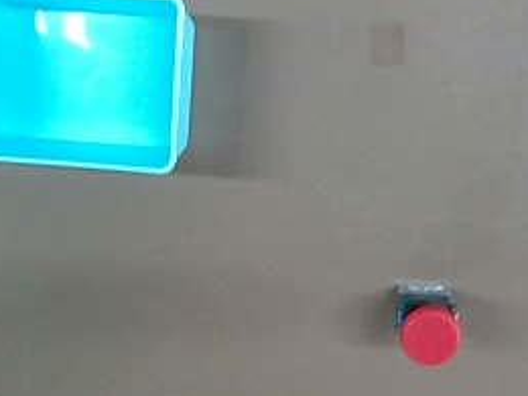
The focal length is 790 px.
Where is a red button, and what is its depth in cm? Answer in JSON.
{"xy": [431, 330], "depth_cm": 50.2}
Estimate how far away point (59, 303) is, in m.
0.559
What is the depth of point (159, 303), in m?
0.562
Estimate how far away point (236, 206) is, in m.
0.557
